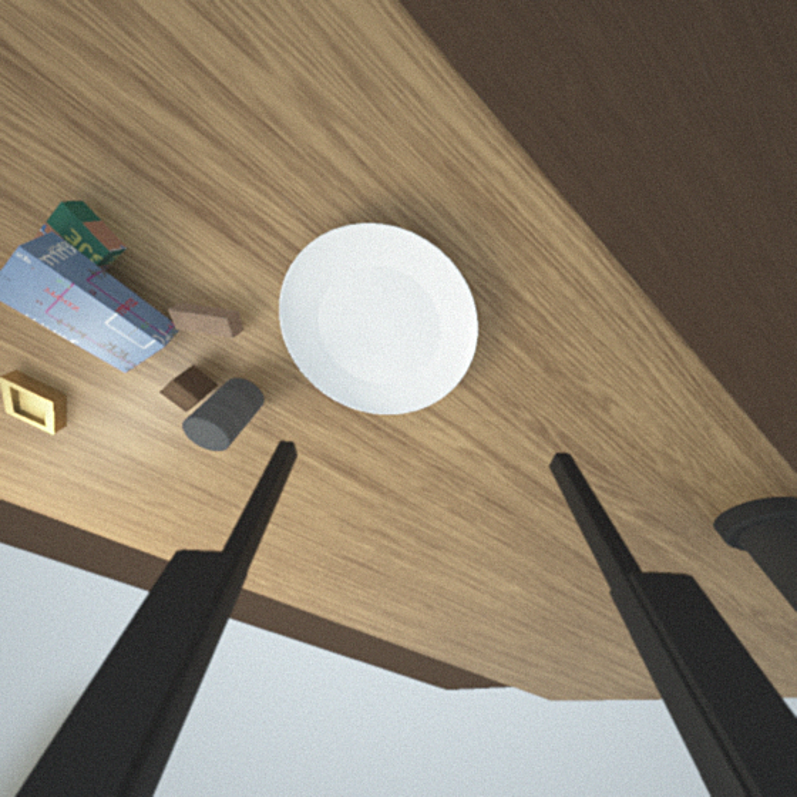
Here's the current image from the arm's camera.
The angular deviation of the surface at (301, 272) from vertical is 62°.
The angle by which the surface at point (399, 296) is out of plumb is 90°.
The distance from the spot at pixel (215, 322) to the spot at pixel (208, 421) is 90mm.
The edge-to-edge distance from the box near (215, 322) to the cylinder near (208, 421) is 59mm.
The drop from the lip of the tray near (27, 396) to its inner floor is 8mm.
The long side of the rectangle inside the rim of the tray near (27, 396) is 60mm.
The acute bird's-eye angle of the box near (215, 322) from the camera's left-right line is 6°.
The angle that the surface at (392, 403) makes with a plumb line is 64°.
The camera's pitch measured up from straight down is 38°.
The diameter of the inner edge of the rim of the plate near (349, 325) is 168mm.
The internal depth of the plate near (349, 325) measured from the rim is 13mm.
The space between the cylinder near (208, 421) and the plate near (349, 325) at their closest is 73mm.
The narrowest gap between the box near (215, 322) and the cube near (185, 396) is 51mm.
